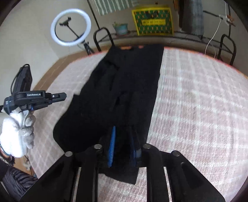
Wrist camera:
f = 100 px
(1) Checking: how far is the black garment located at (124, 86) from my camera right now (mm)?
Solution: About 231 mm
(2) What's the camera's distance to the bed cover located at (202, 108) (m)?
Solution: About 0.153 m
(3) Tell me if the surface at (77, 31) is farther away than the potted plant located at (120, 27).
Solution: Yes
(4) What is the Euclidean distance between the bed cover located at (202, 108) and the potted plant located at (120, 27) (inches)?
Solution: About 37.6 in
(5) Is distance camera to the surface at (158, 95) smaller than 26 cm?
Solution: Yes
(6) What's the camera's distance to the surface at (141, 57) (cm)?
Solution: About 30.0 cm
